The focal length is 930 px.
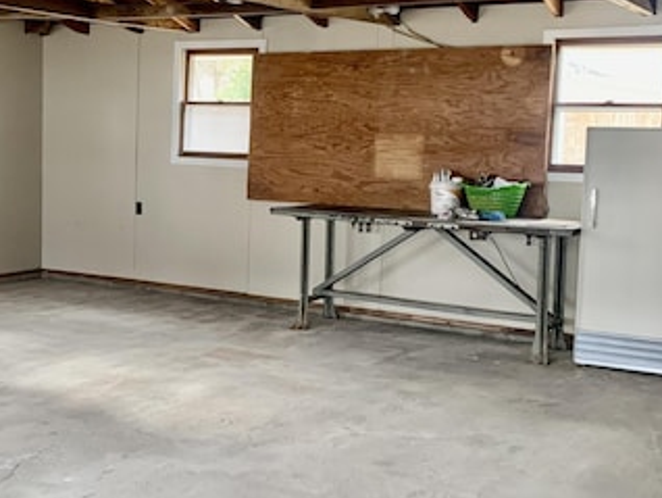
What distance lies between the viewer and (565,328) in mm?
7399

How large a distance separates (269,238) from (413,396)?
324 centimetres

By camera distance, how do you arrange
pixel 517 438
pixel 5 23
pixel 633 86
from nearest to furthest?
pixel 517 438 → pixel 633 86 → pixel 5 23

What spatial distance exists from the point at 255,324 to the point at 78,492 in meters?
3.93

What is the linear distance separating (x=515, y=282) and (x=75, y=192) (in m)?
4.66

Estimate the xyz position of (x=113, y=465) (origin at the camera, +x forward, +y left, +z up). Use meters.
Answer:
(4.19, 0.99, -0.99)

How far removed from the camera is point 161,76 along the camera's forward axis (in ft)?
29.4

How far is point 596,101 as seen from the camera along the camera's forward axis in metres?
7.30

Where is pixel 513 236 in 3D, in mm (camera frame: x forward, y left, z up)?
(7595, -1417, 102)

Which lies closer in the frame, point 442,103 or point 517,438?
point 517,438

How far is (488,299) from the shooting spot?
768cm

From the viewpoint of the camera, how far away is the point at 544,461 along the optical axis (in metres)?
4.65

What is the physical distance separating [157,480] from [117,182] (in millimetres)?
5699

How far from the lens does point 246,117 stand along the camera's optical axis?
28.3 ft

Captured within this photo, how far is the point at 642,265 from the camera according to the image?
21.1ft

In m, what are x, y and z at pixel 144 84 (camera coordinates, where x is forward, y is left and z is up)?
(9.04, 1.84, 1.63)

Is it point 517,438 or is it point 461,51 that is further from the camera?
point 461,51

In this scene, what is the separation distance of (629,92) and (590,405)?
2.64 metres

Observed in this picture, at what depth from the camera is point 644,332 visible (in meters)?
6.48

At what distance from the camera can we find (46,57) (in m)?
9.50

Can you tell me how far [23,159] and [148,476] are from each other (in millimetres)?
6137

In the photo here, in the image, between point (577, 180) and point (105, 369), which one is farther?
point (577, 180)

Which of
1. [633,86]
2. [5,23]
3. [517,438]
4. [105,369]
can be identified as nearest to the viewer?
[517,438]
